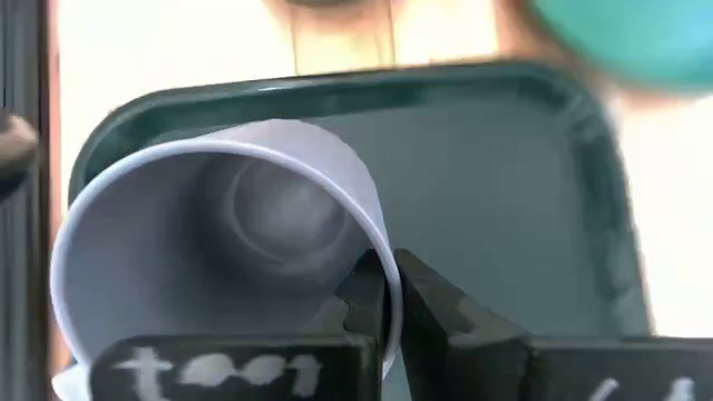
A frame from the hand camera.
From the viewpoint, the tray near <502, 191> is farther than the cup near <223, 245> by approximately 8.1 centimetres.
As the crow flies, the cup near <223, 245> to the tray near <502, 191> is 17.4 centimetres.
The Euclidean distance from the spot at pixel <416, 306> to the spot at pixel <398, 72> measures 19.7 centimetres.
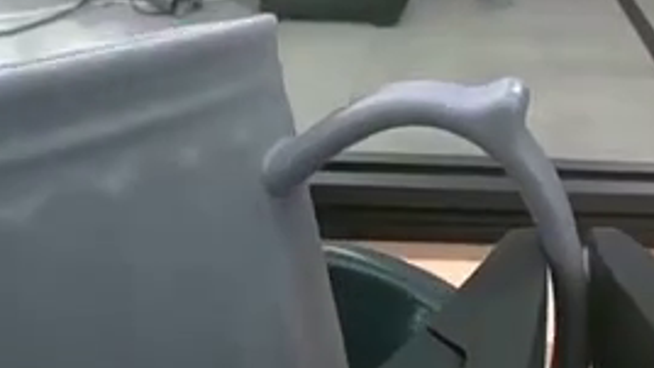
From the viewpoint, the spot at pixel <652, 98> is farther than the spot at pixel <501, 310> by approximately 223.6 centimetres.
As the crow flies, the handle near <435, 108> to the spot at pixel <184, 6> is 291.6 centimetres.
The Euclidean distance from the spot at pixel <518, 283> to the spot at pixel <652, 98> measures 245.0 centimetres.
